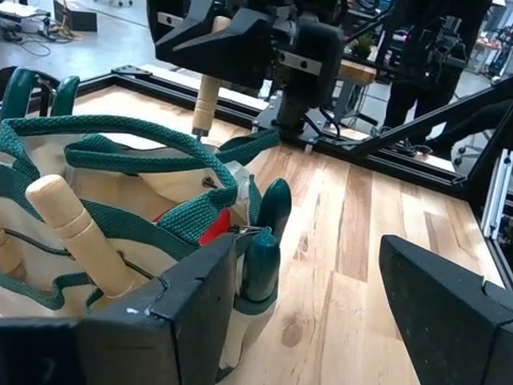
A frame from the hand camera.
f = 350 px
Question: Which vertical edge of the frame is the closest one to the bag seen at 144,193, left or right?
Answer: left

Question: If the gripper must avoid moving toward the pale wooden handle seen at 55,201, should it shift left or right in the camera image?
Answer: right

